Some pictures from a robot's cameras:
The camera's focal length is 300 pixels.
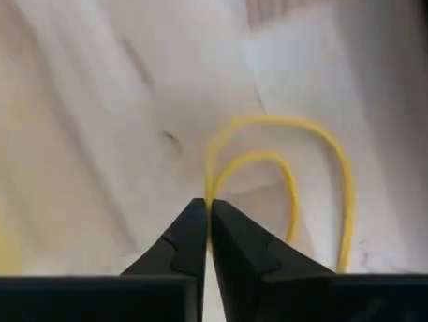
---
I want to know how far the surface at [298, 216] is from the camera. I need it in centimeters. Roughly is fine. 13
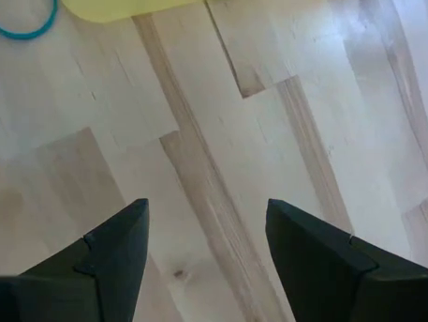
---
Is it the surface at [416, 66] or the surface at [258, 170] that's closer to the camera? surface at [258, 170]
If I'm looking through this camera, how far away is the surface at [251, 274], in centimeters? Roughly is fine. 19
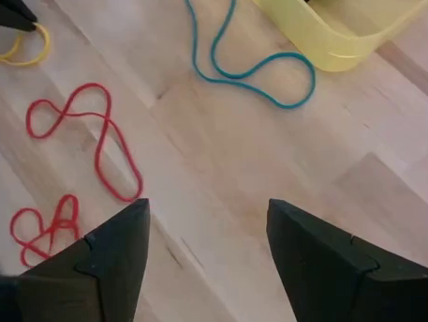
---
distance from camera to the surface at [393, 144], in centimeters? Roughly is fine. 19
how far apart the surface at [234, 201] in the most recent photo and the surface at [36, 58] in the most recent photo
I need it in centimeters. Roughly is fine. 20
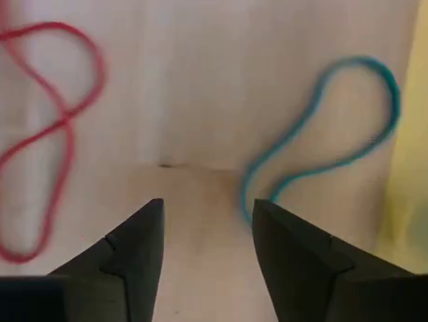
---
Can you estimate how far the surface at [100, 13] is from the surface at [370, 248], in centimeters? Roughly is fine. 15
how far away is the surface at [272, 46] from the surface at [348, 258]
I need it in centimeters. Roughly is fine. 9
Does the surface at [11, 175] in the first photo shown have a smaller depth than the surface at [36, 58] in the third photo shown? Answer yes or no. Yes.
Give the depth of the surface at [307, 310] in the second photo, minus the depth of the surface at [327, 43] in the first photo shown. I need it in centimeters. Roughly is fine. -2
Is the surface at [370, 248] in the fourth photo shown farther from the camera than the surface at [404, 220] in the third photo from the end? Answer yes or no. No.
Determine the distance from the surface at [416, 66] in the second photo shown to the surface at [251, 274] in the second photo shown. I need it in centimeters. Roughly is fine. 20
